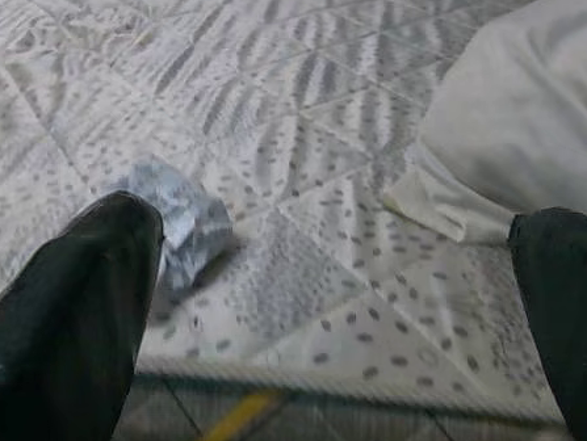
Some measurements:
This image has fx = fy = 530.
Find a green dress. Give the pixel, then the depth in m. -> This image doesn't seem to have a green dress in it.
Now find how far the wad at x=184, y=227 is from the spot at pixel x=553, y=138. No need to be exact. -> In the real scene, the spot at pixel x=553, y=138 and the wad at x=184, y=227 are separated by 0.22 meters, point to point.
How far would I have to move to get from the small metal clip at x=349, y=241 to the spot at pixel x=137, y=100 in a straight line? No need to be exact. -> This image doesn't seem to have a small metal clip in it.
